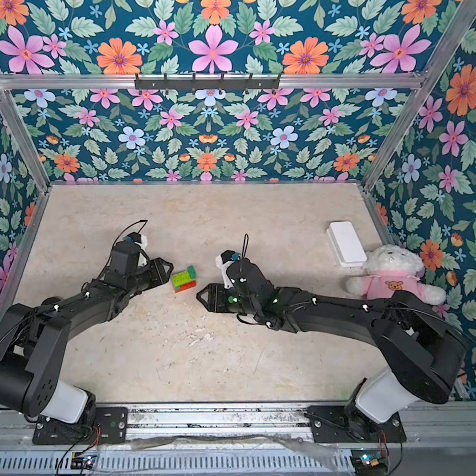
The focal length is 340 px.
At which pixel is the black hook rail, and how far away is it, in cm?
(166, 84), 94.4 cm
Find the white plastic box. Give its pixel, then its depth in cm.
(344, 237), 101.7 cm
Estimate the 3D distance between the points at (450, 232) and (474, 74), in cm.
39.1
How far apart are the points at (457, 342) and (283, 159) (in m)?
0.810
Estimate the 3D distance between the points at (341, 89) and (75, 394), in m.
1.022
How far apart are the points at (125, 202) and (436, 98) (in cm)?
97.2
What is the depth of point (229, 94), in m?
1.000
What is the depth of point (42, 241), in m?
1.078
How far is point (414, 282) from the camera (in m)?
0.879
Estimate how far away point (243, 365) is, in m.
0.837
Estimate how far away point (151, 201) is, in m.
1.167
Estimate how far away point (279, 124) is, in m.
1.089
